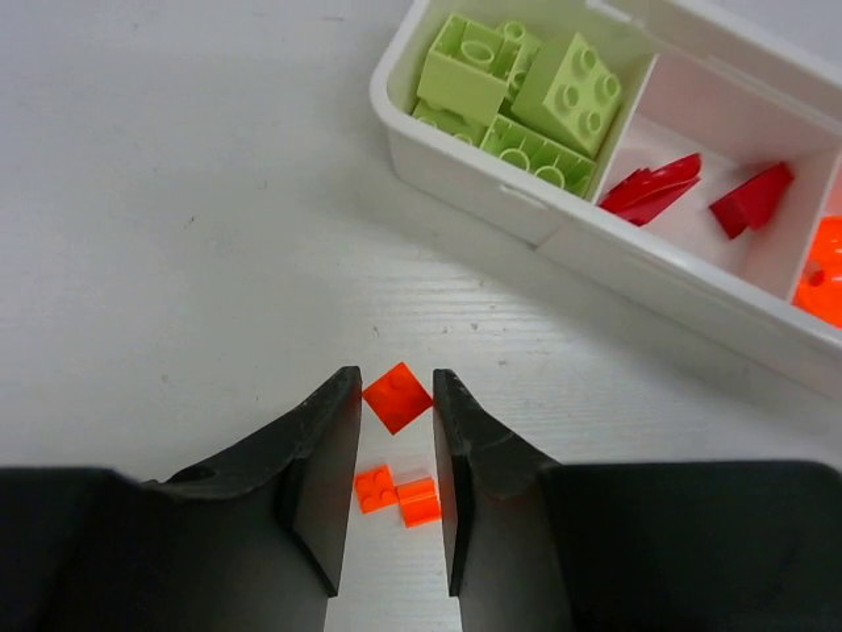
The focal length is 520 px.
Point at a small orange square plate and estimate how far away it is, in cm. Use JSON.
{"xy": [396, 399], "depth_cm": 15.3}
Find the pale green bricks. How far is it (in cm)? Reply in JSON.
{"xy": [526, 92], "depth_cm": 20.3}
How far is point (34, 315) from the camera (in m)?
0.211
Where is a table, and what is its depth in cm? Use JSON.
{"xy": [171, 237], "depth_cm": 22.0}
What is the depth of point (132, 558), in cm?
3.8
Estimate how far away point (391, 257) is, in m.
0.228
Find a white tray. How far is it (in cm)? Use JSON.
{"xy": [526, 216], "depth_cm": 20.3}
